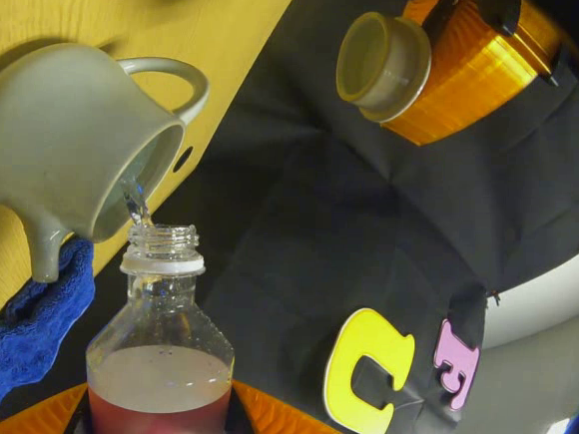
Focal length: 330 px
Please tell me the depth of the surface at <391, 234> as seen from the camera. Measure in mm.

The surface at <391, 234> sits about 834 mm away.

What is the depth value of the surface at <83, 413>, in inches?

It's about 3 in away.

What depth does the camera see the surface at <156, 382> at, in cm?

That's 8 cm.

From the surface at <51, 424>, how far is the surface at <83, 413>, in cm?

Straight line: 2 cm.

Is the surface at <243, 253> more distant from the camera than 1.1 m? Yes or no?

no

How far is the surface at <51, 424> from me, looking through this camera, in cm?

It's about 6 cm away.

